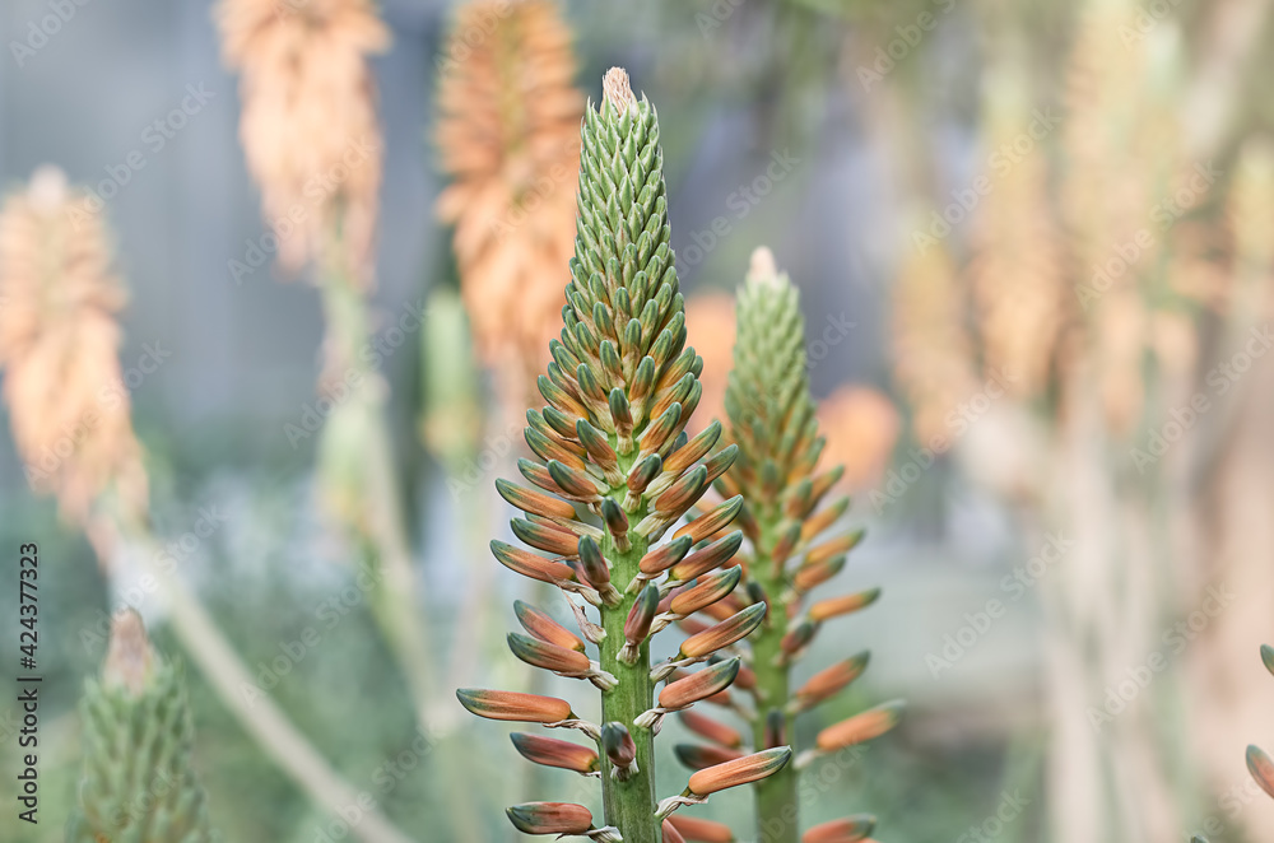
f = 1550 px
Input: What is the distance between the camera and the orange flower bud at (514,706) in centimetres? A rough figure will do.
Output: 36
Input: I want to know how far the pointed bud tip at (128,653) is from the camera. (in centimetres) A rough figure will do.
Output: 38
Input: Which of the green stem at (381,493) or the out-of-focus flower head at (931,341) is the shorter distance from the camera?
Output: green stem
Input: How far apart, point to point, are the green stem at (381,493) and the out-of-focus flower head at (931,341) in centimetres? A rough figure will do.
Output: 45
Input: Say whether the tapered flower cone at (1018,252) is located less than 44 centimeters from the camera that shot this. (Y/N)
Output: N.
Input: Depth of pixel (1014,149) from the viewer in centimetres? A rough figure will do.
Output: 93
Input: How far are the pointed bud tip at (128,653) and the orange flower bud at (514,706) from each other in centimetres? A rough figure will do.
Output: 10
